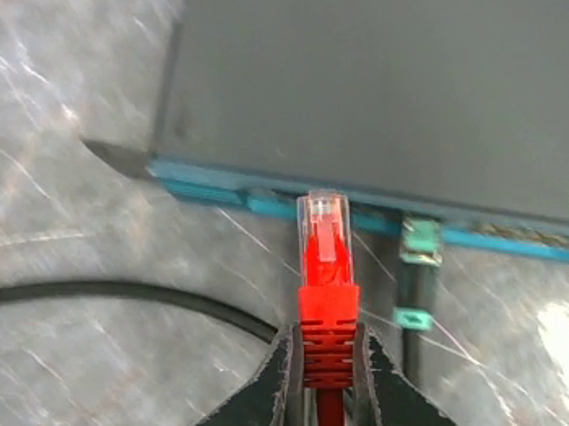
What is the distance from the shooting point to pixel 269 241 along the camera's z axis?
0.730 feet

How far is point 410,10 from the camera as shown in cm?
18.9

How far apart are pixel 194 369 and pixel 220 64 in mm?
100

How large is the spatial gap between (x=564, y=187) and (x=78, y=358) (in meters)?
0.17

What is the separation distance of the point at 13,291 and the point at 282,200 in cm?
9.9

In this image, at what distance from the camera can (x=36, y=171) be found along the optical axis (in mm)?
232

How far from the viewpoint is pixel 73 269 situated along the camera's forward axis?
0.23 m

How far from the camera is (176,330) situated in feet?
0.72

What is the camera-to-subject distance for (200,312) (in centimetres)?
21.9

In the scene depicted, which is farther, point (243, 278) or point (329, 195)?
point (243, 278)

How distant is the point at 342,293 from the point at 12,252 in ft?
0.46

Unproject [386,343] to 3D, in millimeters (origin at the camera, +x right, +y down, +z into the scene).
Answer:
(35, 45, 214)

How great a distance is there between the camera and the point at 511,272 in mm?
215

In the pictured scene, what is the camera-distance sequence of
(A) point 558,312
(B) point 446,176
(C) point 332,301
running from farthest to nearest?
(A) point 558,312
(B) point 446,176
(C) point 332,301

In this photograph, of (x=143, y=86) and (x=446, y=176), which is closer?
(x=446, y=176)

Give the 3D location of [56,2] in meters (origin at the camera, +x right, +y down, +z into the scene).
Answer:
(-0.082, -0.075, 0.243)

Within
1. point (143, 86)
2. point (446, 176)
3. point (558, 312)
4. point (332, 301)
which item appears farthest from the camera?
point (143, 86)

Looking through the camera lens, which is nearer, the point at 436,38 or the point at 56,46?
the point at 436,38

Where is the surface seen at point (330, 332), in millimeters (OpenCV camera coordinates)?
(10, 26, 136)

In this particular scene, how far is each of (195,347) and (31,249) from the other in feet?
0.22

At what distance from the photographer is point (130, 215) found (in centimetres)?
22.7

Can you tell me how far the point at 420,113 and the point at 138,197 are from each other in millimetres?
103

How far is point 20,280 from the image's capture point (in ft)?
0.74
